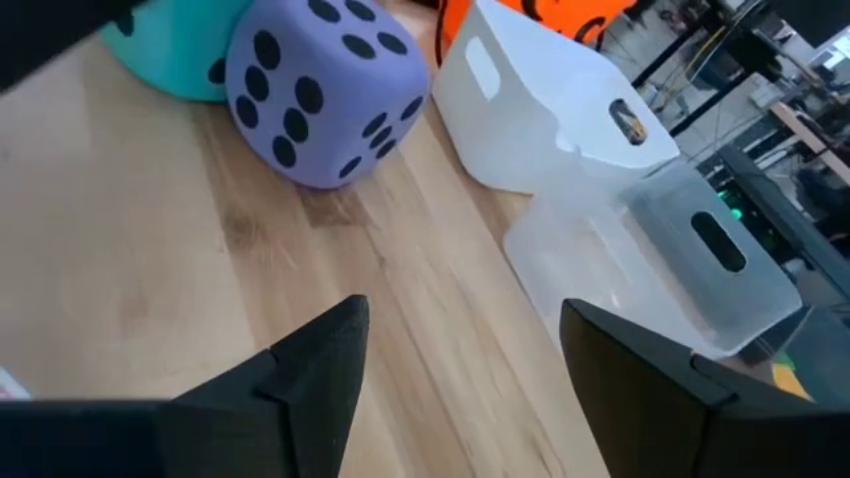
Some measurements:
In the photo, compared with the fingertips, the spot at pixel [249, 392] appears lower.
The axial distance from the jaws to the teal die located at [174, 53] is 12.8 centimeters.
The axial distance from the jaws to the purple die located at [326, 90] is 10.5 centimeters.
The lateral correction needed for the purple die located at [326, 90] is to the left.
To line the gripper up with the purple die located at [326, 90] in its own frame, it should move 5.4 centimeters left and 5.1 centimeters up.
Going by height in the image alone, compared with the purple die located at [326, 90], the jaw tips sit lower.
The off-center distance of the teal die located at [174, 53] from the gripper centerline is 13.1 centimeters left.
